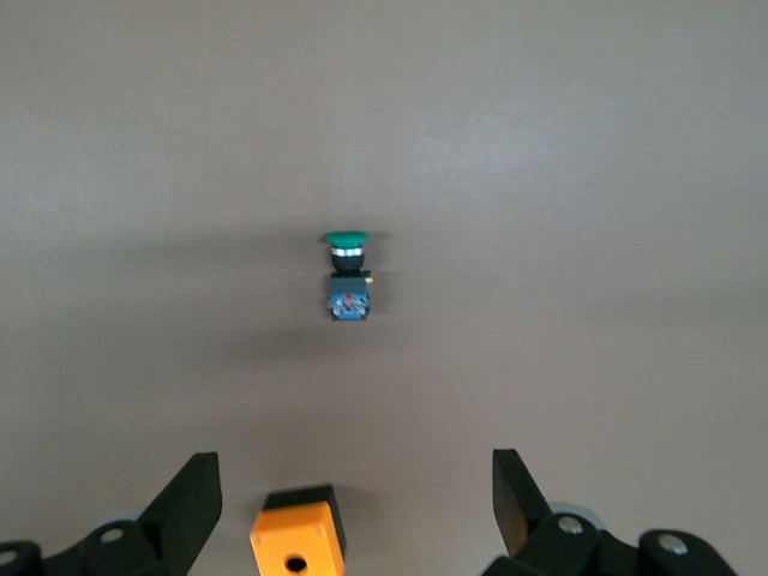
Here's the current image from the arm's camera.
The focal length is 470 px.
- Check the distance from my fingertips to the orange box @ x=298, y=541.
Options: 14.9 cm | 32.7 cm
- 32.7 cm
